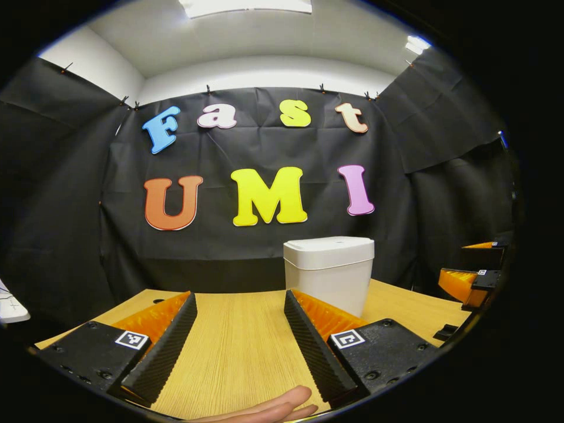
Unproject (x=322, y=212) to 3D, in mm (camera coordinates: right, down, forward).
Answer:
(193, 7, 866)

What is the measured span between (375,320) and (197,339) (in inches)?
18.55

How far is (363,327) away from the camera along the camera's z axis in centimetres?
7.6

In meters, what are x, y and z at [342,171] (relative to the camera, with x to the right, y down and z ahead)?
(0.315, -0.230, 0.910)

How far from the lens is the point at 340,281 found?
0.343 meters

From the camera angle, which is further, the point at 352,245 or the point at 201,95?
the point at 201,95

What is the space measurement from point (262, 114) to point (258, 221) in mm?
676

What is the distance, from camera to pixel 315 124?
969mm

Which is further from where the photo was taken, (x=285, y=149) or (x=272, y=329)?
(x=285, y=149)

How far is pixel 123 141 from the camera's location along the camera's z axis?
26.23 inches

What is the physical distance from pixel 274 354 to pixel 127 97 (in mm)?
1546

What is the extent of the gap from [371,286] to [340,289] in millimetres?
463

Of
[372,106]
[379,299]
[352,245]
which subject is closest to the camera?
[352,245]

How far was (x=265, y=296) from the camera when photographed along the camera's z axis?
2.167 ft

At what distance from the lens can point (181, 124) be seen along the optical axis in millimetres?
813

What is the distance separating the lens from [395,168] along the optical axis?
95.1cm

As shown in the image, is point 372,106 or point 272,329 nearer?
point 272,329

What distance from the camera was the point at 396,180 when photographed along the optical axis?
934mm

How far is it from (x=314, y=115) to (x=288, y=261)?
3.203ft

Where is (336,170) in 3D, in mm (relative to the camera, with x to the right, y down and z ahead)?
(290, -238, 921)

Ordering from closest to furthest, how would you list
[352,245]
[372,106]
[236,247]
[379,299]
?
[352,245] < [379,299] < [236,247] < [372,106]

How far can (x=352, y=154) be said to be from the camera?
0.946 m

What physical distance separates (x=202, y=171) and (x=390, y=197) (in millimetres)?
986
